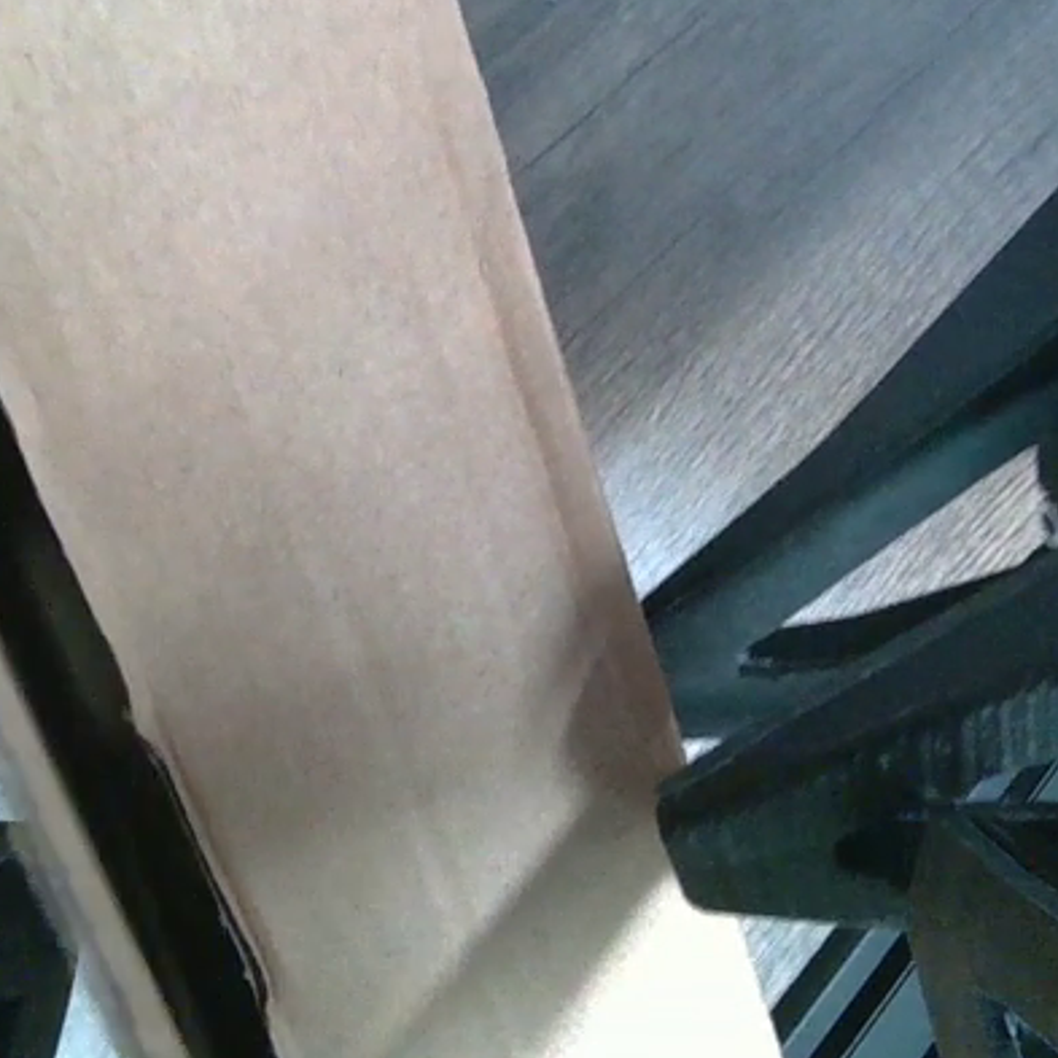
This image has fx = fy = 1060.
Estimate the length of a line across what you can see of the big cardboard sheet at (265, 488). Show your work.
Actual size ≈ 4.7 cm
Opposite edges: (77, 564), (562, 370)
Apparent size = √((562 − 77)² + (564 − 370)²) = 522 px
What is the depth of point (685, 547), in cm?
22.0
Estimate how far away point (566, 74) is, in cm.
20.3
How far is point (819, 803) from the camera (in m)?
0.090
